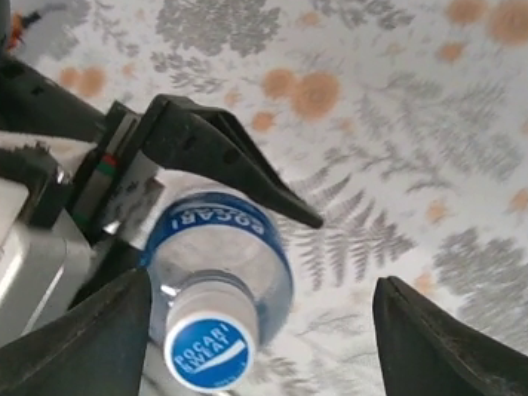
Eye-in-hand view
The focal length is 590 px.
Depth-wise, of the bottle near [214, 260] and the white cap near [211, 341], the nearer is the white cap.
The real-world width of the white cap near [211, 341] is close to 28 millimetres.
